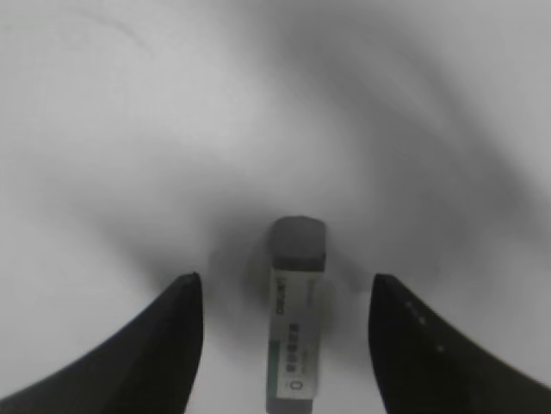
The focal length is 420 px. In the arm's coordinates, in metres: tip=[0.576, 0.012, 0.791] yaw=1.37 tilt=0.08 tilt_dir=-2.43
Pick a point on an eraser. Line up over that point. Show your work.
Eraser: pixel (295, 316)
Where the gripper would land: (284, 294)
Error right in the image ≈ 0.004 m
Error up in the image ≈ -0.007 m
Image right, in the arm's axes = (cos(yaw), sin(yaw)) = (cos(1.37), sin(1.37)) = (0.199, 0.980)
Image up, in the arm's axes = (-sin(yaw), cos(yaw)) = (-0.980, 0.199)
Move = error right × image right + error up × image up = 0.004 × (0.199, 0.980) + (-0.007) × (-0.980, 0.199) = (0.008, 0.003) m
New position = tip + move = (0.576, 0.012) + (0.008, 0.003) = (0.584, 0.015) m
Distance to move = √(0.008² + 0.003²) = 0.009 m
Already lined up (within 0.02 m)? 0.009 < 0.02, so yes
